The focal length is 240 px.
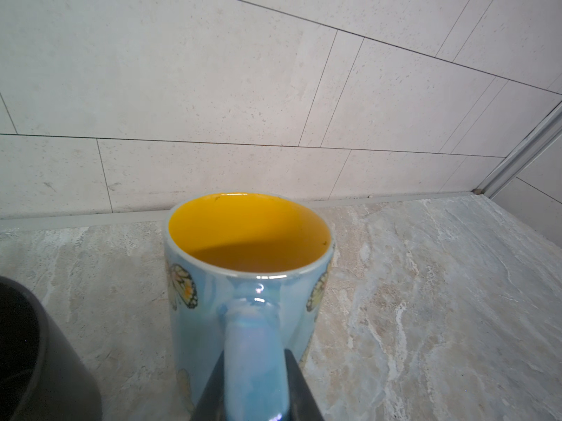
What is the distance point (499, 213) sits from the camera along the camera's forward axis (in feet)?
1.82

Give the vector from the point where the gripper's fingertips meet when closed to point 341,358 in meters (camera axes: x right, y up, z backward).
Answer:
(0.064, -0.066, -0.119)

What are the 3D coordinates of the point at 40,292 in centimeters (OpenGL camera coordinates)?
(-19.4, -6.1, -16.3)

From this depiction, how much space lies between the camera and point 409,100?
373 millimetres

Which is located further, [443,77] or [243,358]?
[443,77]

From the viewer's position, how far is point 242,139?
289 millimetres

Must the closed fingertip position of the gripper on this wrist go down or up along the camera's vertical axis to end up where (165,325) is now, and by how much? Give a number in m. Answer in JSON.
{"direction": "down", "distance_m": 0.032}

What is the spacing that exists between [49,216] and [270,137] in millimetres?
269

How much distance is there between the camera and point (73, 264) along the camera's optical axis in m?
0.19

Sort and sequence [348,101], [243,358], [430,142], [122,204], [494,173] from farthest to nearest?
[494,173] → [430,142] → [348,101] → [122,204] → [243,358]

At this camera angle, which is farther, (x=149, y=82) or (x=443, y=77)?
(x=443, y=77)

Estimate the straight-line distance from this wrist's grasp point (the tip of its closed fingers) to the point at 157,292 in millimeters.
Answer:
145

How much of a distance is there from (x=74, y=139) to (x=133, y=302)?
0.16 metres

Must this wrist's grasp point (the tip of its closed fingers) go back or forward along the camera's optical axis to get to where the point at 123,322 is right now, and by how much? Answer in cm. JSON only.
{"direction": "forward", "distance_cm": 7.9}

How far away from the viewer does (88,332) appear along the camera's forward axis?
0.511ft

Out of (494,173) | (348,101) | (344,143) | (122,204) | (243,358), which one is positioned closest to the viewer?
(243,358)

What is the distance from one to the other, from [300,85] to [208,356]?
273 mm

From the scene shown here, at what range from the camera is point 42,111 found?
184 millimetres

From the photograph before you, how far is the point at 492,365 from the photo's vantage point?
0.845ft

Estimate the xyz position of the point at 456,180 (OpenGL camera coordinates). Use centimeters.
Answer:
(38.8, 6.1, -59.0)

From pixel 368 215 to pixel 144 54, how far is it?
1.147 ft

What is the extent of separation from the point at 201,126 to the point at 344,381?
0.879ft

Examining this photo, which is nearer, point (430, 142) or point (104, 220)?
point (104, 220)

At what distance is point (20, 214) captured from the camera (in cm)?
21.7

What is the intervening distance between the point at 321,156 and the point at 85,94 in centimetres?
28.9

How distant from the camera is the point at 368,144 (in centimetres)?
39.5

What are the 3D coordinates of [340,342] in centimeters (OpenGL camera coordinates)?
(5.3, -11.5, -22.0)
